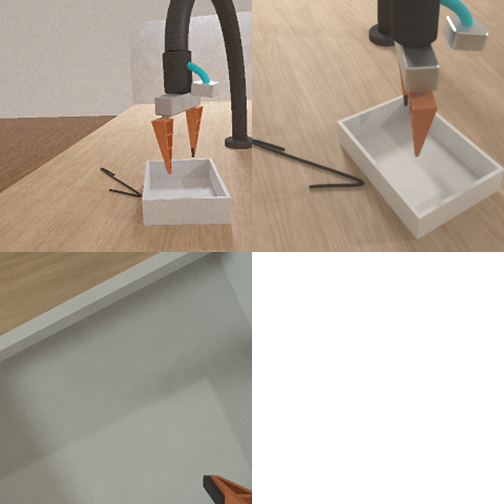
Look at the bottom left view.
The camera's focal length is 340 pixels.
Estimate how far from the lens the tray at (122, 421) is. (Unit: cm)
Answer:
About 21.0 centimeters from the camera.
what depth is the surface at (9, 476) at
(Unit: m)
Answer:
Somewhere near 0.207 meters.
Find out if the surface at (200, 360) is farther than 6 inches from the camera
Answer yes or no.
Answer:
yes
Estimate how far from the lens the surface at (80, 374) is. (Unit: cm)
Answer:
20.5 centimeters, roughly.
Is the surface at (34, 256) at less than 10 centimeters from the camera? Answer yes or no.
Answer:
no
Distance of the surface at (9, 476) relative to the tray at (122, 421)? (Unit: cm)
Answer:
~7.8 centimeters
